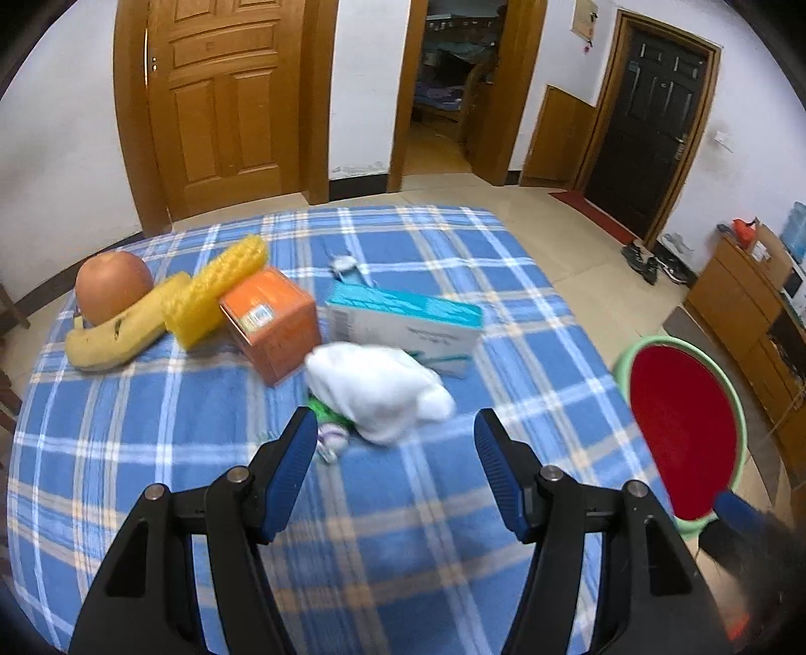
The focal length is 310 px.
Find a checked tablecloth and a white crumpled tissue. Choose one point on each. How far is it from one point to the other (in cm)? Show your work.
Checked tablecloth: at (150, 429), depth: about 14.5 cm
White crumpled tissue: at (378, 390), depth: about 13.1 cm
Difference in the image plane: about 15.6 cm
Depth difference = 14.5 - 13.1 = 1.4 cm
Distance = sqrt(difference in the image plane^2 + depth difference^2) = sqrt(15.6^2 + 1.4^2) = 15.7 cm
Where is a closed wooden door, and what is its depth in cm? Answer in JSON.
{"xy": [221, 101], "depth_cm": 99.3}
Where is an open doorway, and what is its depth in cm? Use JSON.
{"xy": [444, 85], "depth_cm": 306.5}
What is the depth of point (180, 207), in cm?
126.5
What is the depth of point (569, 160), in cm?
208.8
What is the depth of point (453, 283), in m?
0.263
